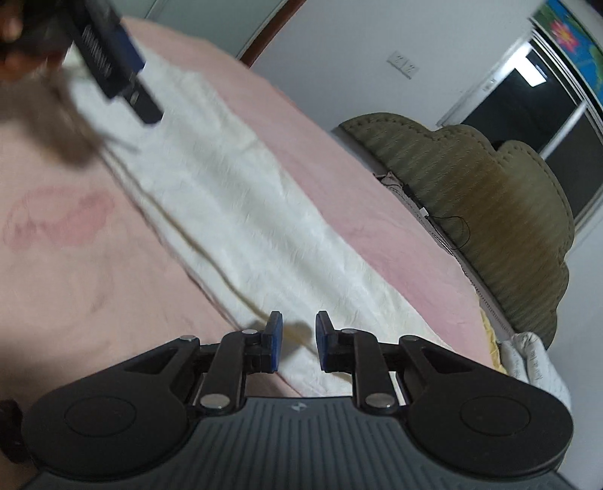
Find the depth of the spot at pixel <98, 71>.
3.8 inches
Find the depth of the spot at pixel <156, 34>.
16.4 inches
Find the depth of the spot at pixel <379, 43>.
53.0 inches
